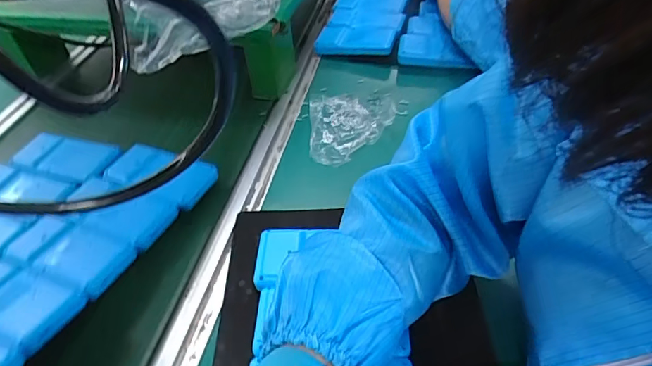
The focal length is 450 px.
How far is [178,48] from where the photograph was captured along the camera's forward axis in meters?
0.55

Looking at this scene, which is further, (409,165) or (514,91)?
(409,165)

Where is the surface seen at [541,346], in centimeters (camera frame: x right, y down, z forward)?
(14.4, 11.0, 30.5)

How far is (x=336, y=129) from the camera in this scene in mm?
656

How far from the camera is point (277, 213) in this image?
535 millimetres

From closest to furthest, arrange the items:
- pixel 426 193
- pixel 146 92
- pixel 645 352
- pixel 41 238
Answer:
pixel 645 352, pixel 426 193, pixel 41 238, pixel 146 92

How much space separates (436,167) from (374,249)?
0.09 meters

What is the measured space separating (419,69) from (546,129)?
18.68 inches

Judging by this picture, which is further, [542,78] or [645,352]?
[542,78]

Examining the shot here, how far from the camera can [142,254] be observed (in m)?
0.51

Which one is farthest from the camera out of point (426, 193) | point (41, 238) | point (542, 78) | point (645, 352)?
point (41, 238)

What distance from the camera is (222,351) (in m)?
0.42

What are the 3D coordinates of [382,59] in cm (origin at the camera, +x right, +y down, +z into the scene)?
(9.6, -20.9, 76.9)

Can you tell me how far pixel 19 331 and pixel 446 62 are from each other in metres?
0.65

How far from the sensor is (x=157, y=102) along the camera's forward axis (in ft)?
2.01

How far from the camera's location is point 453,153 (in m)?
0.33

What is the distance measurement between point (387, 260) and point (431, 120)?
14.2 cm

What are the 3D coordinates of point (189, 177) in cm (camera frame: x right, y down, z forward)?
(-17.3, -0.7, 57.2)

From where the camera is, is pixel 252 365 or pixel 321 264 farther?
pixel 252 365

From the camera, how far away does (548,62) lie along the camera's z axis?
27.7 cm

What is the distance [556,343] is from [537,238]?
0.224 ft

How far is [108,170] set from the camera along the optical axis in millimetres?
586

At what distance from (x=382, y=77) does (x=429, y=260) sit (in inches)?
18.61
